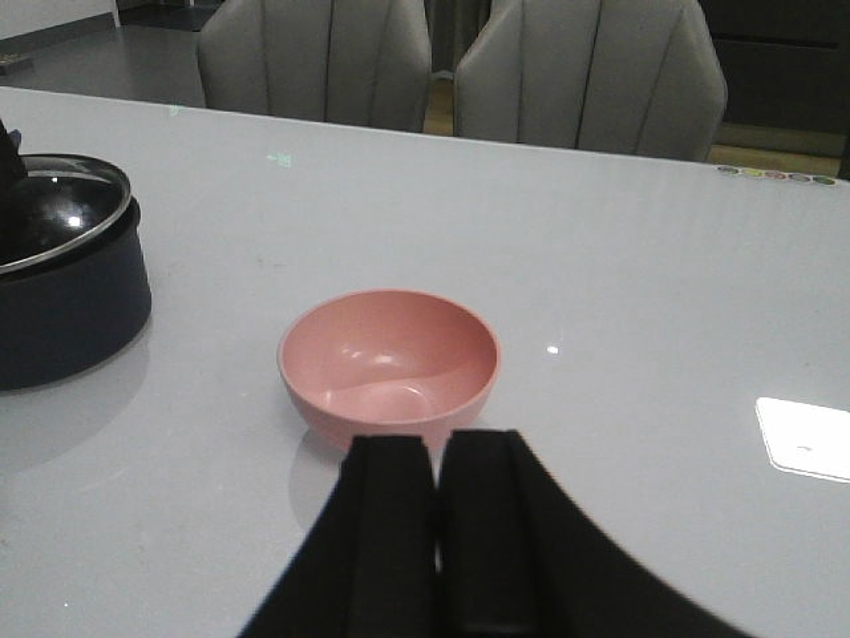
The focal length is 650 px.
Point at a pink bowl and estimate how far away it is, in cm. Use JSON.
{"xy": [379, 362], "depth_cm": 45.0}
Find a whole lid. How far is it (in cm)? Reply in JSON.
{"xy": [69, 198], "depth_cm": 48.2}
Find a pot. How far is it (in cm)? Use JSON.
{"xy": [75, 291], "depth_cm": 42.1}
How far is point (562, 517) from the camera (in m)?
0.087
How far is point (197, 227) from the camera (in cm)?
65.1
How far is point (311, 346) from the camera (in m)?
0.425
